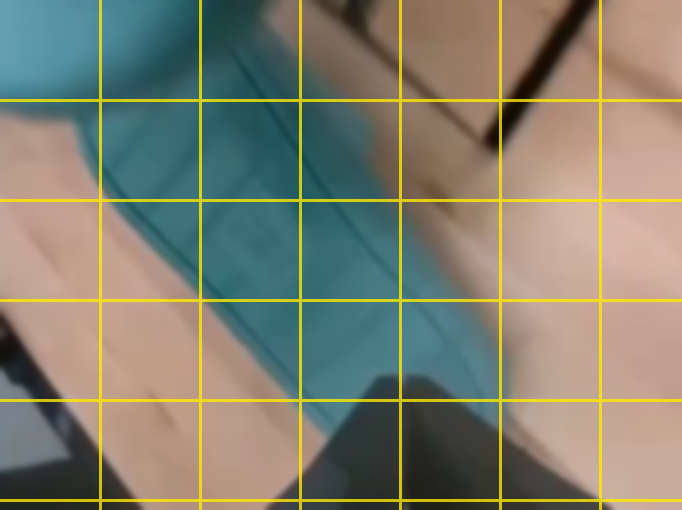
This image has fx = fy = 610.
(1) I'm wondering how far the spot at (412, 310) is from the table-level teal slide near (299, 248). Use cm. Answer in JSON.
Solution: {"answer_cm": 6.2}
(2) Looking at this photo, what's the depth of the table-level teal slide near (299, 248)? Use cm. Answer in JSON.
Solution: {"answer_cm": 29.1}
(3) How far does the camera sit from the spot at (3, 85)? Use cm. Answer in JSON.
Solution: {"answer_cm": 15.3}
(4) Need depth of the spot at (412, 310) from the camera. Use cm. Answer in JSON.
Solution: {"answer_cm": 27.1}
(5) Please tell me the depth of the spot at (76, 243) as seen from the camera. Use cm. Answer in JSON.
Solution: {"answer_cm": 38.6}
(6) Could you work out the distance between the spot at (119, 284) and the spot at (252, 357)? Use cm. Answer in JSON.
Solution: {"answer_cm": 10.4}
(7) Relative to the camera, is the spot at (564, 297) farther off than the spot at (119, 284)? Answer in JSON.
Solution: {"answer": false}
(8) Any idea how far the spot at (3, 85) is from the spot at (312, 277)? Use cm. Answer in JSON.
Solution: {"answer_cm": 16.2}
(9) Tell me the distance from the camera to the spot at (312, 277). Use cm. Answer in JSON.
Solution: {"answer_cm": 28.9}
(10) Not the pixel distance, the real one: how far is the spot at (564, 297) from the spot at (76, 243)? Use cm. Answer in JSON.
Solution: {"answer_cm": 29.3}
